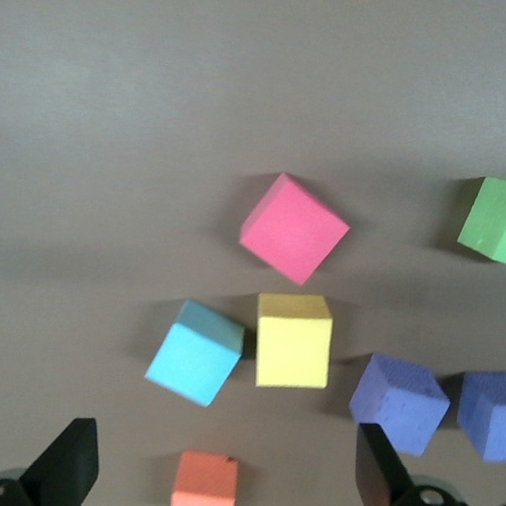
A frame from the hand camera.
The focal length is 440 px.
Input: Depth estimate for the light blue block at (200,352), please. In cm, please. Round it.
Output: ~37 cm
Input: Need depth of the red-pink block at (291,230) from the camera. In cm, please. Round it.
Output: ~34 cm
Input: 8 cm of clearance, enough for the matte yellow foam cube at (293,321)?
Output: Yes
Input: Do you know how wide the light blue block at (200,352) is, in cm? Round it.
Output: ~6 cm
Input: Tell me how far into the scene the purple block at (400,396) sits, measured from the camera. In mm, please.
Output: ~385 mm
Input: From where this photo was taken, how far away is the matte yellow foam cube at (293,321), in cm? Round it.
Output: ~36 cm
